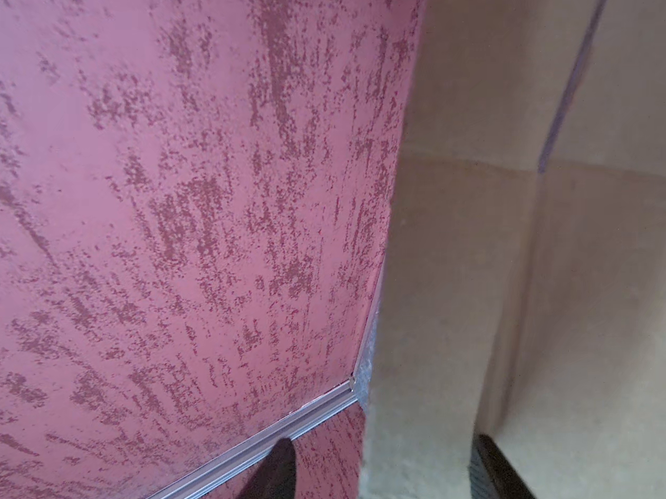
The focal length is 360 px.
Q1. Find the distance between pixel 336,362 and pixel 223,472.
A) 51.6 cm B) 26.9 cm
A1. B

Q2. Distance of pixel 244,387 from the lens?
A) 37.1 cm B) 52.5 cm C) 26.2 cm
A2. B

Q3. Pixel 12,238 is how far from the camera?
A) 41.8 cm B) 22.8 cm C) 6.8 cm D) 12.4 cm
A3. B

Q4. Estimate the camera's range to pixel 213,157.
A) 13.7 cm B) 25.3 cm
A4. B

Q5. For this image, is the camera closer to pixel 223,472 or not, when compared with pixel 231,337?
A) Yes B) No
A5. B

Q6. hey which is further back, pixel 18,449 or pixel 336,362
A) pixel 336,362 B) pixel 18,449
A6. A

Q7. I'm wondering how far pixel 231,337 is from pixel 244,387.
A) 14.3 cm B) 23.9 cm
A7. A

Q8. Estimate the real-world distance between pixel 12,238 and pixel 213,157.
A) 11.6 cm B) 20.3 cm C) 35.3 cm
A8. A

